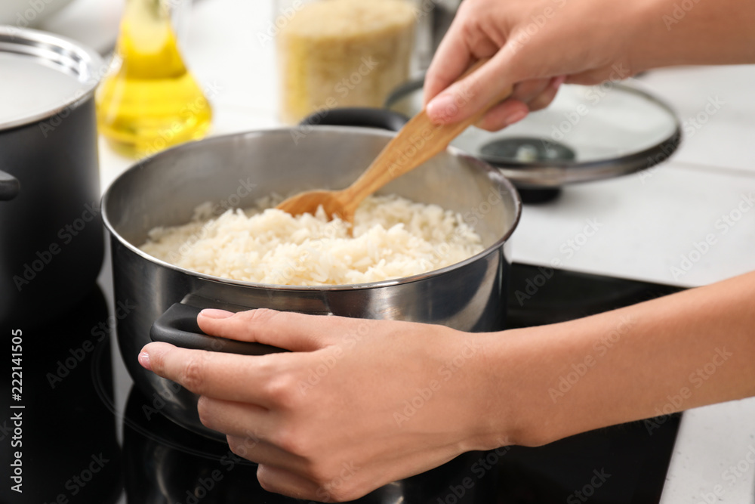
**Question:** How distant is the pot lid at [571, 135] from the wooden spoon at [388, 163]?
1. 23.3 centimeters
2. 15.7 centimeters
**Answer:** 1. 23.3 centimeters

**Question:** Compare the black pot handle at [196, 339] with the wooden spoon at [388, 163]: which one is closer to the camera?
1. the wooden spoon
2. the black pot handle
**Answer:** 2. the black pot handle

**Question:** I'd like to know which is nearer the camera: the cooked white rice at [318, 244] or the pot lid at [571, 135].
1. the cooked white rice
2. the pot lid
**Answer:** 1. the cooked white rice

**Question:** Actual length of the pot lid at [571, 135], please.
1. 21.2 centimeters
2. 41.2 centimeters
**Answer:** 1. 21.2 centimeters

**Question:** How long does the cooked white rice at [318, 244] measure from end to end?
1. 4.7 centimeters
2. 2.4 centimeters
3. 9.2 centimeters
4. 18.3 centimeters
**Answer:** 4. 18.3 centimeters

